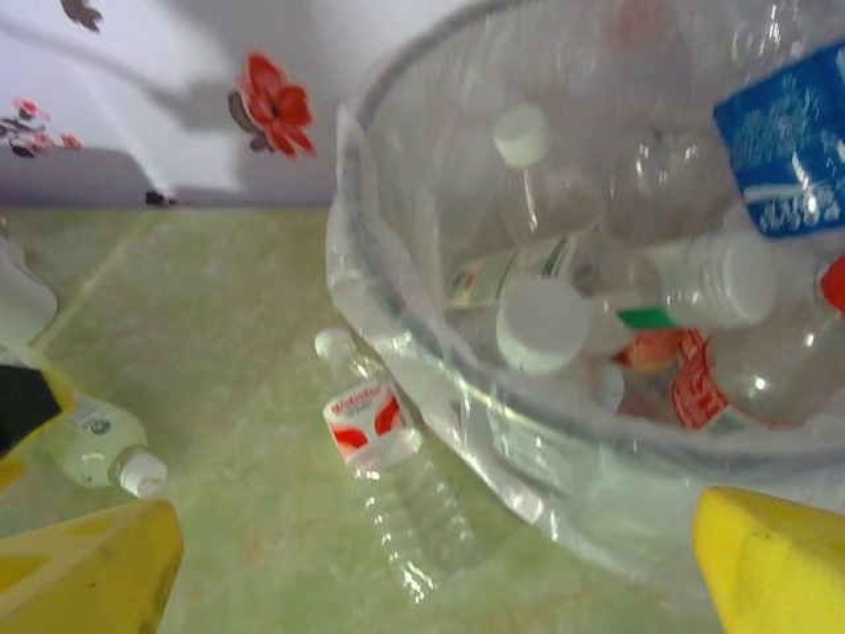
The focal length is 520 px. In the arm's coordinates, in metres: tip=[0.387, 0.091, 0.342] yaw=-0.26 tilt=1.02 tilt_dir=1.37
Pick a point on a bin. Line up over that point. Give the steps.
Bin: at (581, 441)
Spot straight below the gripper: (485, 621)
Offset right in the picture ≈ 0.038 m
Offset up in the picture ≈ 0.030 m
Picture right, in the arm's axes = (cos(yaw), sin(yaw)) = (cos(-0.26), sin(-0.26)) = (0.966, -0.257)
Picture up, in the arm's axes = (-sin(yaw), cos(yaw)) = (0.257, 0.966)
Move = offset right × picture right + offset up × picture up = 0.038 × (0.966, -0.257) + 0.030 × (0.257, 0.966) = (0.044, 0.019) m
New position = tip + move = (0.387, 0.091) + (0.044, 0.019) = (0.431, 0.110) m
Distance to move = √(0.044² + 0.019²) = 0.048 m
Lined up to begin with (within 0.02 m)? 0.048 ≥ 0.02, so no
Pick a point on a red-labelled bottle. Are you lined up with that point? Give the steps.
Red-labelled bottle: at (383, 456)
Spot straight below the gripper: (485, 621)
Offset right in the picture ≈ -0.065 m
Offset up in the picture ≈ 0.106 m
Picture right, in the arm's axes = (cos(yaw), sin(yaw)) = (cos(-0.26), sin(-0.26)) = (0.966, -0.257)
Picture up, in the arm's axes = (-sin(yaw), cos(yaw)) = (0.257, 0.966)
Move = offset right × picture right + offset up × picture up = -0.065 × (0.966, -0.257) + 0.106 × (0.257, 0.966) = (-0.036, 0.119) m
New position = tip + move = (0.387, 0.091) + (-0.036, 0.119) = (0.351, 0.210) m
Distance to move = √((-0.036)² + 0.119²) = 0.124 m
Lined up (within 0.02 m)? 0.124 ≥ 0.02, so no
